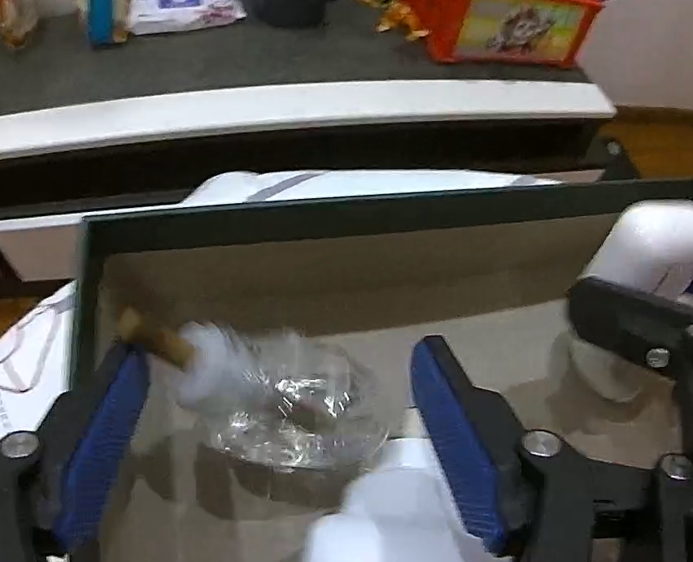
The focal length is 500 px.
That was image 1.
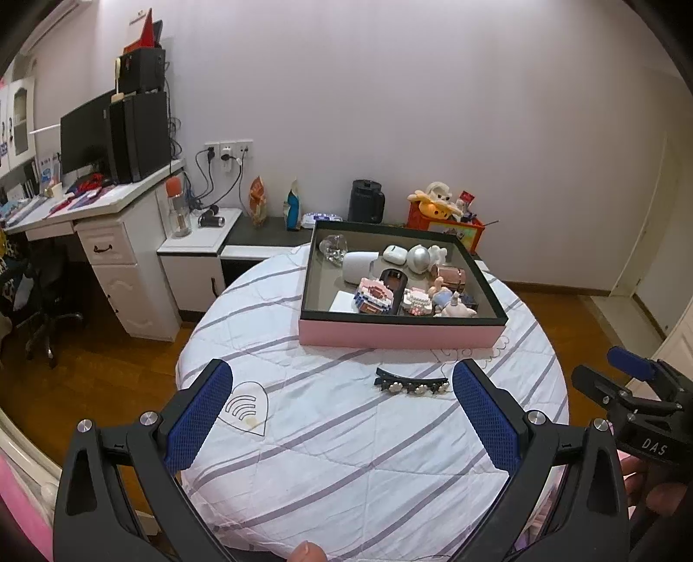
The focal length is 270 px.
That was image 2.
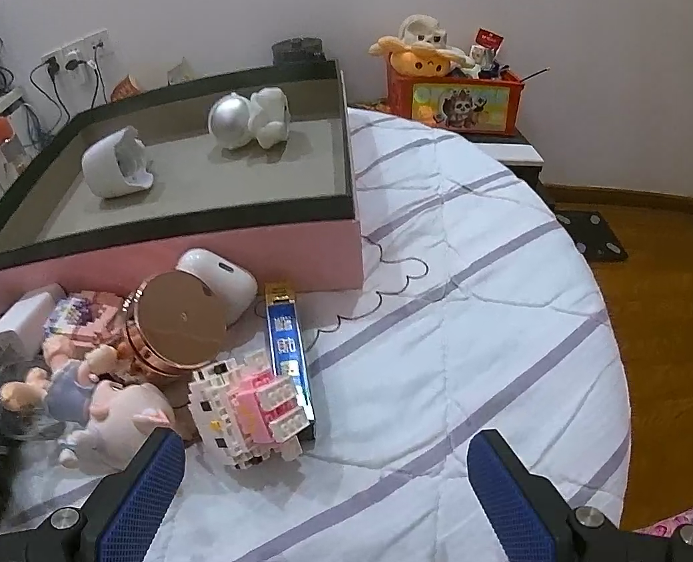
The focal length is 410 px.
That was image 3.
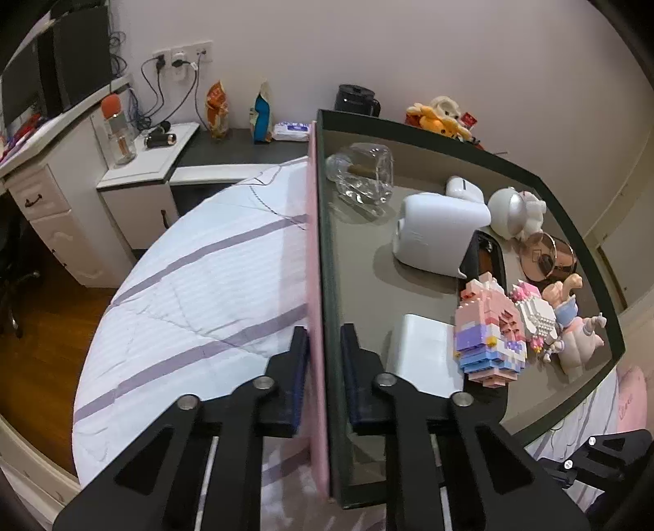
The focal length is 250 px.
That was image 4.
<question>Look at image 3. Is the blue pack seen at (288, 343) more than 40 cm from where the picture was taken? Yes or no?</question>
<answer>no</answer>
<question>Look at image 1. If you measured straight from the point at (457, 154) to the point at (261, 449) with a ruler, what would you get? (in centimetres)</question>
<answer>about 77.1 cm</answer>
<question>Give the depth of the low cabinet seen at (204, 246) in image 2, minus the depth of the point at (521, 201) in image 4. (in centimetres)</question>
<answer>79.0 cm</answer>
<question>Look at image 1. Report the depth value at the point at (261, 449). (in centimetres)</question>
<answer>about 11.3 cm</answer>
